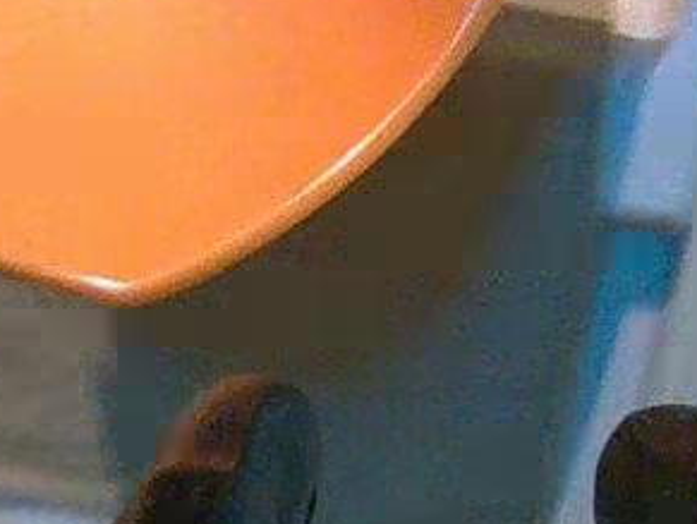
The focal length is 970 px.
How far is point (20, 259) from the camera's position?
0.612 ft

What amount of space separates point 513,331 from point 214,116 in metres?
0.115

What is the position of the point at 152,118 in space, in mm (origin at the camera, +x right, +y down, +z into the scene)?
(-41, -29, 209)

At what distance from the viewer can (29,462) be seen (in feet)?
1.267

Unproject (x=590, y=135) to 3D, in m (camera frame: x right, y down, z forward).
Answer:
(0.060, -0.031, 0.242)

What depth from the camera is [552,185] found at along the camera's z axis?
25.1 centimetres

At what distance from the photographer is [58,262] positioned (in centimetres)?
18.6

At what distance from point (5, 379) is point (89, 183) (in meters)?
0.186

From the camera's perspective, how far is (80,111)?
21.3 centimetres

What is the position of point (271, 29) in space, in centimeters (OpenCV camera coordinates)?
(-1.6, -4.7, 20.8)

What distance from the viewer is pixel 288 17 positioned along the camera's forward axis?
0.678ft

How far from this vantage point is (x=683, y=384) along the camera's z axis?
268 millimetres

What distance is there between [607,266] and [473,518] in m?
0.109

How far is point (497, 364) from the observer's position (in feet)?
0.931

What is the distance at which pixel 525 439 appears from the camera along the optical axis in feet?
0.968

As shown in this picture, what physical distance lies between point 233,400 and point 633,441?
0.127 ft

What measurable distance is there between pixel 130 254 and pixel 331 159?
1.65 inches
